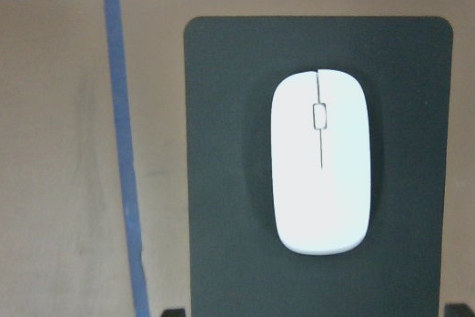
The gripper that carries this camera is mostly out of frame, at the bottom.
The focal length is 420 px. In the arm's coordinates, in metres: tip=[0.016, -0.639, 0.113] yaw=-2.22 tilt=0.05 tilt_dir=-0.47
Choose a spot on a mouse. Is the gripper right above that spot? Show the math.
Mouse: at (320, 130)
Where the gripper would land: (302, 246)
Error right in the image ≈ 0.012 m
Error up in the image ≈ 0.070 m
Image right, in the arm's axes = (cos(yaw), sin(yaw)) = (cos(-2.22), sin(-2.22)) = (-0.605, -0.797)
Image up, in the arm's axes = (-sin(yaw), cos(yaw)) = (0.797, -0.605)
Move = error right × image right + error up × image up = 0.012 × (-0.605, -0.797) + 0.070 × (0.797, -0.605) = (0.049, -0.052) m
Goal = tip + move = (0.016, -0.639) + (0.049, -0.052) = (0.065, -0.691) m
Length of the move = √(0.049² + (-0.052)²) = 0.071 m
Lined up (within 0.02 m)? 0.071 ≥ 0.02, so no
